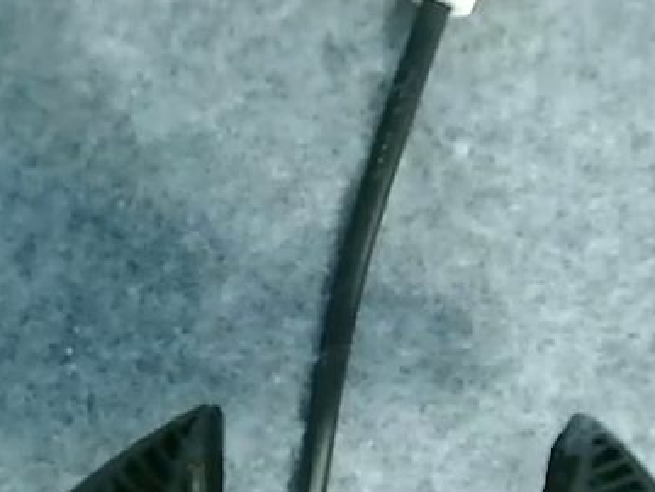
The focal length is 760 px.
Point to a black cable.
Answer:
[358, 234]

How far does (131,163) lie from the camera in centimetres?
13.1

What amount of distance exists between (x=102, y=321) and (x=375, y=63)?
6.6 centimetres

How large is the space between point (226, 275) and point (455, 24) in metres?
0.06

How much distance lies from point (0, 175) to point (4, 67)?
0.72 inches

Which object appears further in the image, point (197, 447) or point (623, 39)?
point (623, 39)

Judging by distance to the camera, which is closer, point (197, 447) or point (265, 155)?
point (197, 447)

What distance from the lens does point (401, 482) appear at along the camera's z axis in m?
0.14

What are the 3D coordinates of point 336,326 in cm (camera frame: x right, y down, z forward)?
(0.2, 1.4, 13.4)

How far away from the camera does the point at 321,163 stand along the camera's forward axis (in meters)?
0.14

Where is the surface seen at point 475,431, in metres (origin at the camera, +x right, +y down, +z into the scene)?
(0.027, 0.034, 0.139)

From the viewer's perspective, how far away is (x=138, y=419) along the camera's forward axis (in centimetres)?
13.0

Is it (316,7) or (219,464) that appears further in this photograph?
(316,7)

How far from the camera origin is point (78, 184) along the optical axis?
13.0 centimetres

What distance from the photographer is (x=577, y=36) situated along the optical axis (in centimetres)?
14.4

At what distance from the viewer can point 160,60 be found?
0.13 m

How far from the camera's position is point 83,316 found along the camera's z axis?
0.13 metres

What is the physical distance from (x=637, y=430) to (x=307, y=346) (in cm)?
6.3
